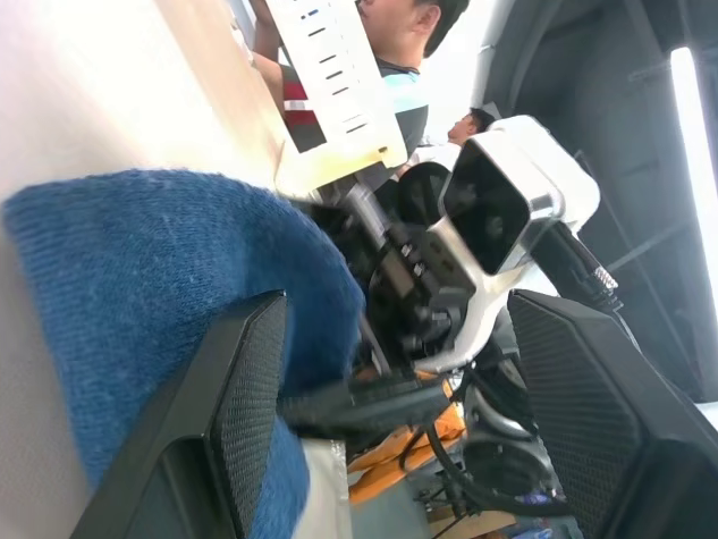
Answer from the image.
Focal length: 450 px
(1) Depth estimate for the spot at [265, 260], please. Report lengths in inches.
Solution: About 4.3 inches
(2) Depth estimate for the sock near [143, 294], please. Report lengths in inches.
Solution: About 3.2 inches
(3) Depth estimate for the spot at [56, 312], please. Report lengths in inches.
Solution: About 3.0 inches
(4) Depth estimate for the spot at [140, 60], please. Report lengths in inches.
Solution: About 7.6 inches
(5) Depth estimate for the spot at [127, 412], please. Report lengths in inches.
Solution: About 3.0 inches
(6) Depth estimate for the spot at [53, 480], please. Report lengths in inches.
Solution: About 2.9 inches
